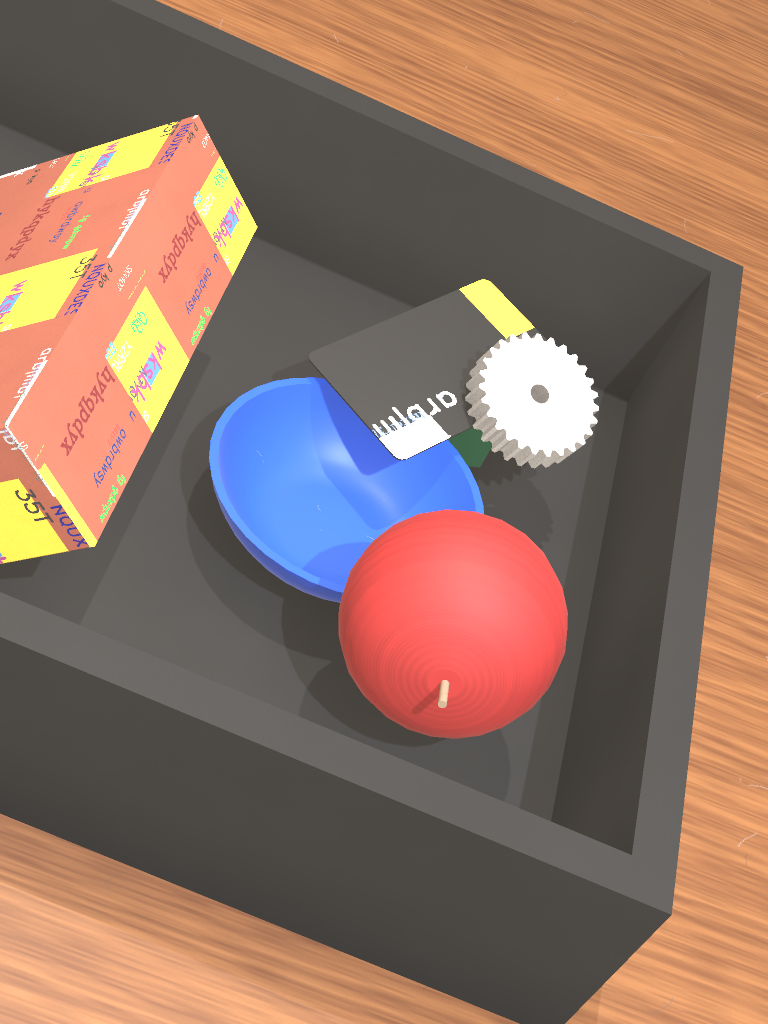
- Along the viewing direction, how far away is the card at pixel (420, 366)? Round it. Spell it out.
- fifty-eight centimetres
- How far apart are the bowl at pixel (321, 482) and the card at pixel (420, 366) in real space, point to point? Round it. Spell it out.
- five centimetres
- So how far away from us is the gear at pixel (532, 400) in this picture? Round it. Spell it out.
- fifty-seven centimetres
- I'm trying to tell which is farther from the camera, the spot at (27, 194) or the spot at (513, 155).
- the spot at (513, 155)
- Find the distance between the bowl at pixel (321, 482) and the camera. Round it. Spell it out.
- fifty-eight centimetres
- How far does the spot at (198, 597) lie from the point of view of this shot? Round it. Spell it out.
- fifty-three centimetres
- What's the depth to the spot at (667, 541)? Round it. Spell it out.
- fifty-three centimetres
